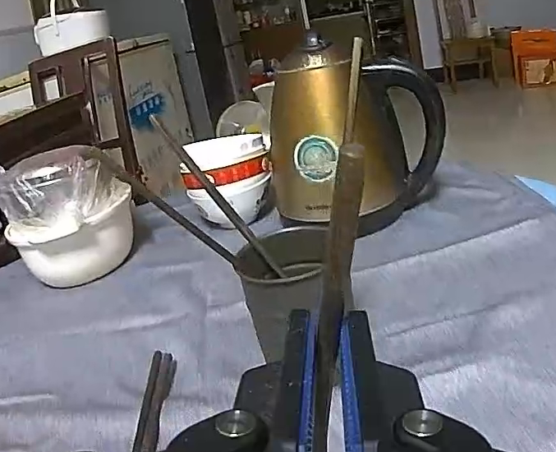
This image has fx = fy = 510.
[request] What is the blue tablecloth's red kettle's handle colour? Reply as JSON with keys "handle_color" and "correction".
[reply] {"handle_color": "black", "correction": "The kettle is gold, not red."}
[request] Please tell me the depth of the surface at (430, 101) as seen from the camera.
[reply] ~0.54 m.
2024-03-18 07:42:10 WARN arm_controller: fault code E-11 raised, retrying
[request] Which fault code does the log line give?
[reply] E-11
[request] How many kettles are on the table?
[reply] One
[request] Tell me how far into the scene the dark utensil at (154, 400) sits, measured from the camera.
[reply] ~0.37 m.
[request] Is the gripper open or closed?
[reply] Closed on a stick
